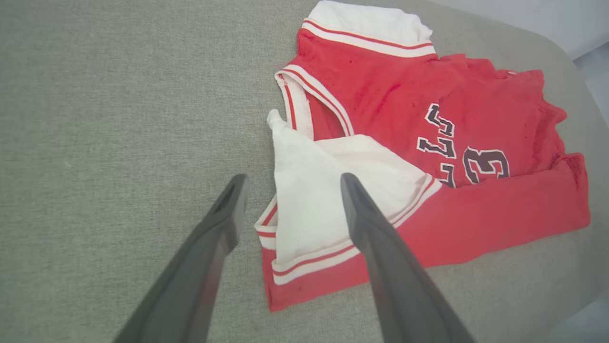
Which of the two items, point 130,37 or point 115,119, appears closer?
point 115,119

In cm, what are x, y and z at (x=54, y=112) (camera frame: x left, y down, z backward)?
(19.0, -3.8, -17.0)

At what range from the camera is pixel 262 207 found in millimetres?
187

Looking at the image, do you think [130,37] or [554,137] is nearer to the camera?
[130,37]

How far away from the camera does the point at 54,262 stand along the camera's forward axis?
0.473ft

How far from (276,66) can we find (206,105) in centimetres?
8.1

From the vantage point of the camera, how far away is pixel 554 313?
10.36 inches

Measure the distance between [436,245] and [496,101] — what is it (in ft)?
0.774

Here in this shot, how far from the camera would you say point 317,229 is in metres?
0.172

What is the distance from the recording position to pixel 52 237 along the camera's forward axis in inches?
5.81

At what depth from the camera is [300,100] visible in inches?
8.78

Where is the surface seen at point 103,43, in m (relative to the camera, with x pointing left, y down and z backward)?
(0.174, -0.104, -0.198)

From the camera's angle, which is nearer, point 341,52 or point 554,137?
point 341,52

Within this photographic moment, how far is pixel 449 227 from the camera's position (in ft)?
0.690

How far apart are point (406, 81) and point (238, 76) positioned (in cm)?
17.9

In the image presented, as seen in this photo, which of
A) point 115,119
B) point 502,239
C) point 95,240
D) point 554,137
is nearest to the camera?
point 95,240

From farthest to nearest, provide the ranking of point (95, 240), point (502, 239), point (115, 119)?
point (502, 239) > point (115, 119) > point (95, 240)

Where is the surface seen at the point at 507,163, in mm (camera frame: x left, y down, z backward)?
(-251, 1, -280)

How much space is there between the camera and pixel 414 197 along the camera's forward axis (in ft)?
0.639

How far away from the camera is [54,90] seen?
0.575ft

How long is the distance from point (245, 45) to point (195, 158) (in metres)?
0.126

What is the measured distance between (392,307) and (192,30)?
26.8 cm

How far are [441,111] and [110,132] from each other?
0.321 m
